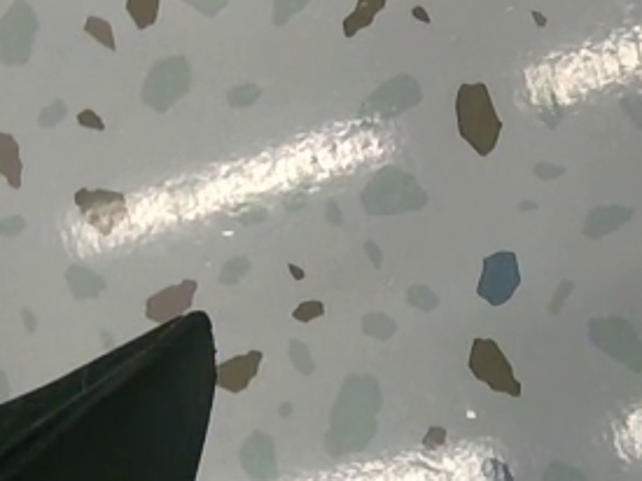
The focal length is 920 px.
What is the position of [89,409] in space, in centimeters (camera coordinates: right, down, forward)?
(-2.6, 1.9, 11.0)

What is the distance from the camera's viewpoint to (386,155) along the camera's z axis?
26.8 centimetres

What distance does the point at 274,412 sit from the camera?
0.29m

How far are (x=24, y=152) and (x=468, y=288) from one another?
156mm

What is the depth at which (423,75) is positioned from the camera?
26.1 cm

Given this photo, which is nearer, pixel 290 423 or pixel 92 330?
pixel 290 423

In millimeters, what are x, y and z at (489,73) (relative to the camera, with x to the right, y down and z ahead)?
(47, -47, 253)

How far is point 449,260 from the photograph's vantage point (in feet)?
0.86

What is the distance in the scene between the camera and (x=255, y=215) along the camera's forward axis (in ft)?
0.94

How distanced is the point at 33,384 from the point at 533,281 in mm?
174

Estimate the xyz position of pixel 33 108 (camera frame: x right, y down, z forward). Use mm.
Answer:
(-92, -43, 318)

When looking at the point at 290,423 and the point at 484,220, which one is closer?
the point at 484,220

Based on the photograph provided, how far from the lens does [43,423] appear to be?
0.342 feet

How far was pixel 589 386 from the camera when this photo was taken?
9.76 inches

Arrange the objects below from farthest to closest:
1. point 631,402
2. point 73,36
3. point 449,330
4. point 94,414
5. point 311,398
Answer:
1. point 73,36
2. point 311,398
3. point 449,330
4. point 631,402
5. point 94,414

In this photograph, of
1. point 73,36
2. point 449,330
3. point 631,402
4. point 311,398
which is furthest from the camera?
point 73,36

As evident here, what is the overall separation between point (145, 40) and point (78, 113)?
0.110ft

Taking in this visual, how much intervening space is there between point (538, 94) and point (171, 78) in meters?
0.12

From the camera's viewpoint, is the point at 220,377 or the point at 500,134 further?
the point at 220,377

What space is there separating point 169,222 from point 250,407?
63 millimetres

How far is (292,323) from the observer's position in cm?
28.5

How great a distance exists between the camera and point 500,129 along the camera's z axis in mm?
253
